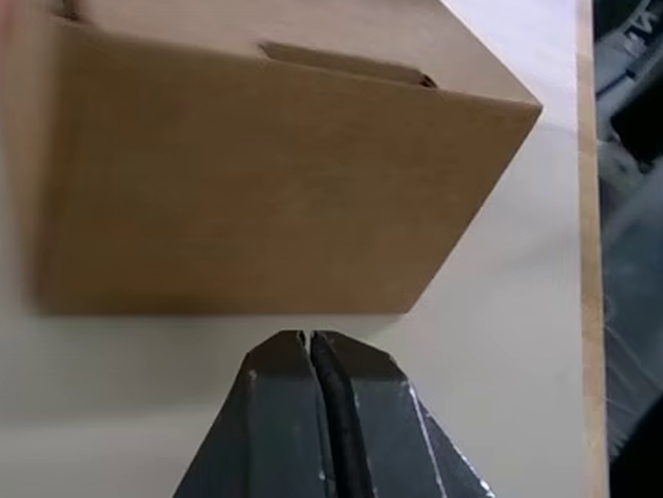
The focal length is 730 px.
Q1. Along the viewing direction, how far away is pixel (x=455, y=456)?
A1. about 0.069 m

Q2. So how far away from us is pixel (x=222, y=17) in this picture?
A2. about 0.132 m

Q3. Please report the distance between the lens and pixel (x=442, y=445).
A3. about 0.069 m

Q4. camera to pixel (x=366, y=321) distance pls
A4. about 0.188 m

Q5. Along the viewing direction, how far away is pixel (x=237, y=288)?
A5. about 0.161 m

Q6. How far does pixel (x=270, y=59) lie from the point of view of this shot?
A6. about 0.124 m

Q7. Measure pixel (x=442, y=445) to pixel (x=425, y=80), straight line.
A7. about 0.095 m

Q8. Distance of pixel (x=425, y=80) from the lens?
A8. about 0.148 m

